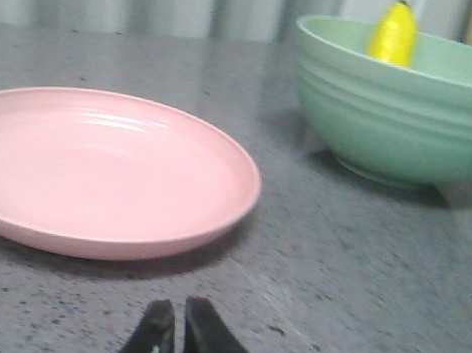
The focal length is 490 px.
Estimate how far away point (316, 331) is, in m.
0.24
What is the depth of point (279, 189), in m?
0.36
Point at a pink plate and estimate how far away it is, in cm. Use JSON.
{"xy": [82, 172], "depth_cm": 32.1}
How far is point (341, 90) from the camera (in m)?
0.34
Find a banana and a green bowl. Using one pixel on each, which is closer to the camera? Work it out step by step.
Banana: pixel (393, 37), depth: about 43.2 cm
Green bowl: pixel (413, 126), depth: about 32.4 cm
Compare the depths: 32.4 < 43.2
Closer to the camera: green bowl
